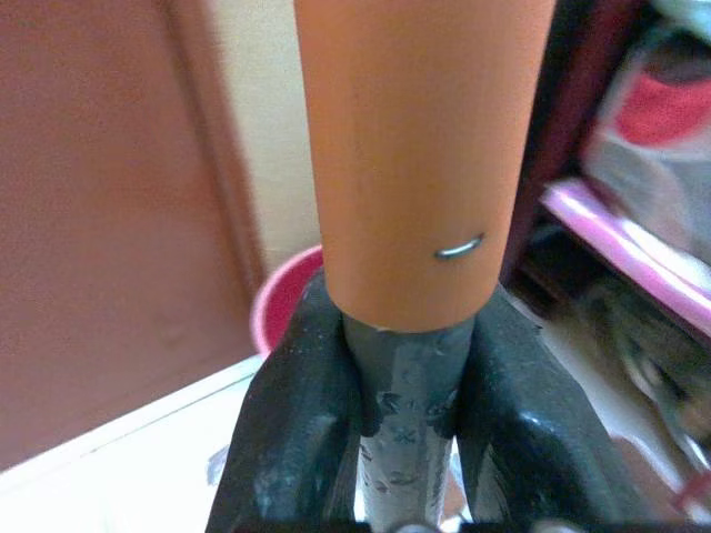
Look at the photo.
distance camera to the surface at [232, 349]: 35.6 inches
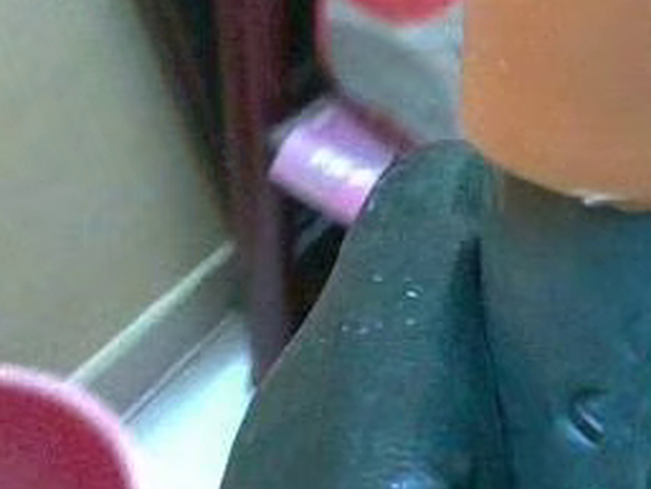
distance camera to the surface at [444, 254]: 2.9 inches
